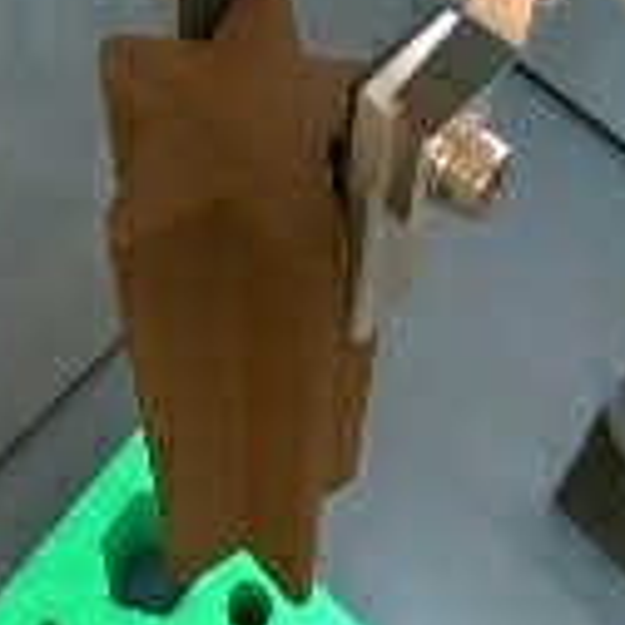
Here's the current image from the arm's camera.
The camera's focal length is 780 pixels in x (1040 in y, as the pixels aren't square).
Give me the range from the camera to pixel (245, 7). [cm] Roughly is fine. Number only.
14

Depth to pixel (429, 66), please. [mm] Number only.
114

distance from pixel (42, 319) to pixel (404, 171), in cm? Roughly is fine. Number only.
40

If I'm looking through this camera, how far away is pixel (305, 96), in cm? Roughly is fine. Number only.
13

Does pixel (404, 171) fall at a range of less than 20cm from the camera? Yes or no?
Yes.

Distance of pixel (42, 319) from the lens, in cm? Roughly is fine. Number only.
47

